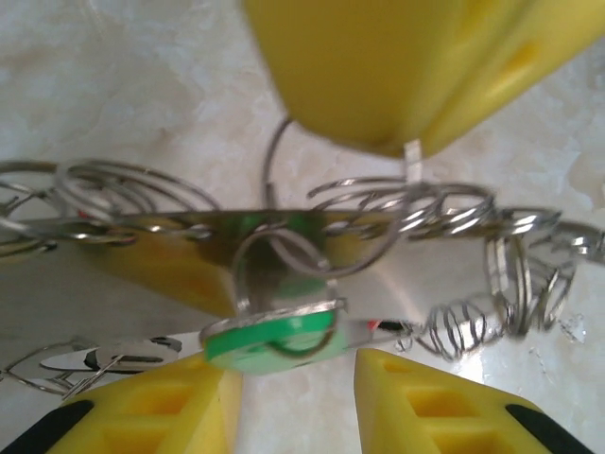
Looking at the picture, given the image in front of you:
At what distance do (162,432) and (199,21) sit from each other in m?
0.325

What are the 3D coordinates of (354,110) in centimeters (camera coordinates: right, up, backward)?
(0.5, 1.1, -3.3)

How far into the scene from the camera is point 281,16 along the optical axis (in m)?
0.033

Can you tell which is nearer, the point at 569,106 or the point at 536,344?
the point at 536,344

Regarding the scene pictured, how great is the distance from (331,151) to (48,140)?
0.183 m

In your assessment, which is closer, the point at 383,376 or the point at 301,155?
the point at 383,376

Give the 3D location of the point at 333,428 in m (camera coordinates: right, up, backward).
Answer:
(0.017, -0.091, -0.169)

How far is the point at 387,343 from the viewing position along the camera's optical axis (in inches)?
7.46

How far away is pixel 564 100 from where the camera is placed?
0.285 m

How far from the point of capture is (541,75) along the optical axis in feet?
0.128

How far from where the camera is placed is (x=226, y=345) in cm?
6.2

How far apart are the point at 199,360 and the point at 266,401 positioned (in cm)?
10.5

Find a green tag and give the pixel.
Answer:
[274,336]

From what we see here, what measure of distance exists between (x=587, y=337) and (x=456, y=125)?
224 mm

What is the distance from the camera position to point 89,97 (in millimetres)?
256

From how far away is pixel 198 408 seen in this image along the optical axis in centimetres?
6.3

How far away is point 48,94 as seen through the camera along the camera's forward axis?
25.5cm

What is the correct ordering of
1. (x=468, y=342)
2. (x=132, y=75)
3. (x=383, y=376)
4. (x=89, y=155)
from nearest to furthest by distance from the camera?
(x=383, y=376) → (x=468, y=342) → (x=89, y=155) → (x=132, y=75)
